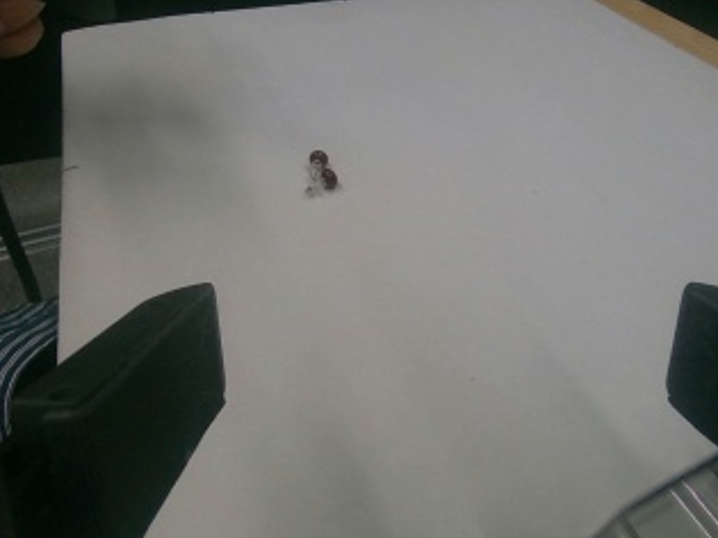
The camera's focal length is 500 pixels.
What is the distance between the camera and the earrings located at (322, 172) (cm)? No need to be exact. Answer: The depth is 29 centimetres.
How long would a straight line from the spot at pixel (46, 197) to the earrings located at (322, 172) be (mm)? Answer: It comes to 1173 millimetres.
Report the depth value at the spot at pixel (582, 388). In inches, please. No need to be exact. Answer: 8 inches from the camera.
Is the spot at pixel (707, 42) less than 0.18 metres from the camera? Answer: no
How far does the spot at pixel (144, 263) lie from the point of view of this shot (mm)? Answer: Estimated at 253 millimetres.
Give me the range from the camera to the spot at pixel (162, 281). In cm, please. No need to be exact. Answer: 24 centimetres or so.
